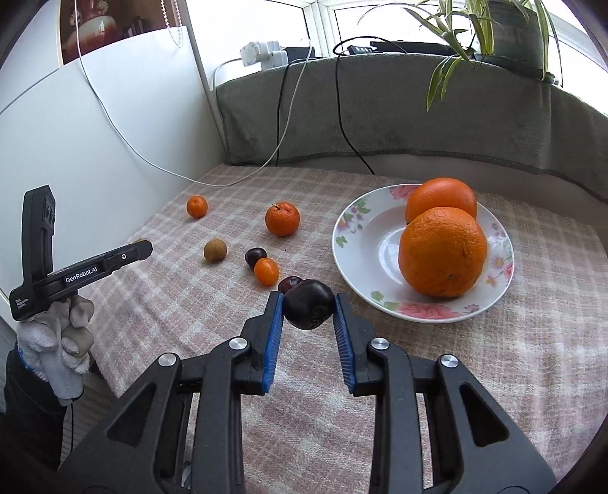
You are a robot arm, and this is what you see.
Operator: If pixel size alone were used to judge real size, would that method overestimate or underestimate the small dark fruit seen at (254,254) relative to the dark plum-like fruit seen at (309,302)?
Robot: Underestimate
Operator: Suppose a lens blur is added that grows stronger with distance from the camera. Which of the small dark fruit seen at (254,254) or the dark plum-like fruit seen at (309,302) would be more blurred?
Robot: The small dark fruit
